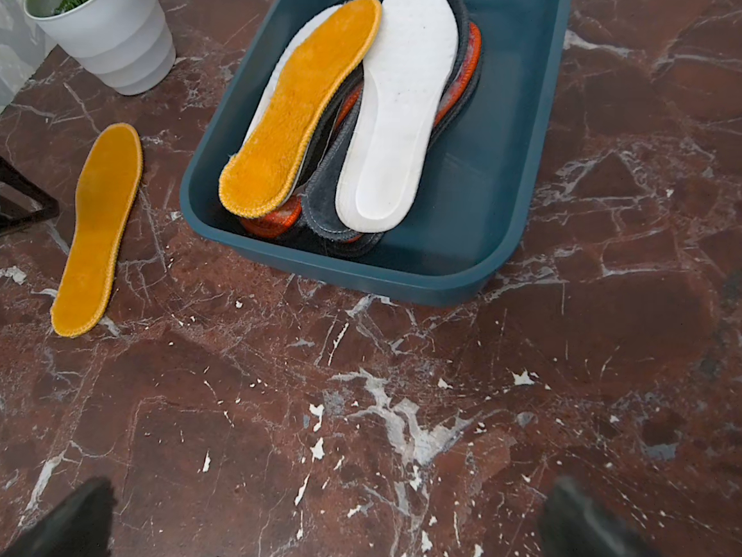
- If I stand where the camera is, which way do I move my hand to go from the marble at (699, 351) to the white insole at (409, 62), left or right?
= left
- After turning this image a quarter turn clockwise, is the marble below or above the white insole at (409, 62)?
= below
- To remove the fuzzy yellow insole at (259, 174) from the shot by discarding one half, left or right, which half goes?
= left
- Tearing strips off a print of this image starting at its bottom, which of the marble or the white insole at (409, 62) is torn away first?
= the marble
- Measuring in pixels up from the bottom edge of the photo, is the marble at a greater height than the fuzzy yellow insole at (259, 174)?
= no
